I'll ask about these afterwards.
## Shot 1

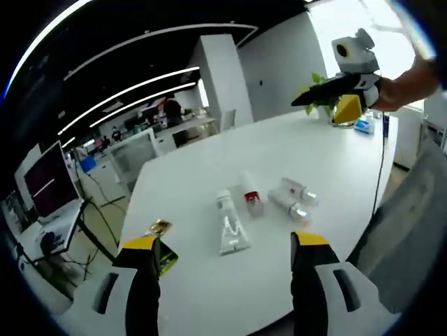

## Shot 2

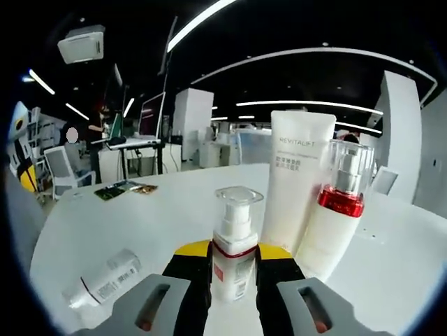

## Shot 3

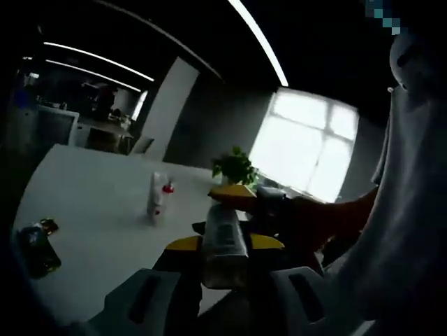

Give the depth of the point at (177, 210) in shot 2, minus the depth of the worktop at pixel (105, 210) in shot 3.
-0.2 ft
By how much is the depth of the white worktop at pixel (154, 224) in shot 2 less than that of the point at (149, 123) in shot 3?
7.4 ft
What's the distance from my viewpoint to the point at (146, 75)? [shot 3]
12.0 ft
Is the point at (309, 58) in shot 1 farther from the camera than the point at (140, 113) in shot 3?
nope
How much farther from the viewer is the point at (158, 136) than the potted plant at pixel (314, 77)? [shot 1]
4.8 ft
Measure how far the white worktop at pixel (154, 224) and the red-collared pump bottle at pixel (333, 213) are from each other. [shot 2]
0.9 ft
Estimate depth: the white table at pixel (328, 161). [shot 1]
1.5 ft
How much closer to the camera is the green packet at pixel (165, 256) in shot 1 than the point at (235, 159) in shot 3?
3.2 ft
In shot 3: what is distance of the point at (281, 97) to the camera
8.3 ft
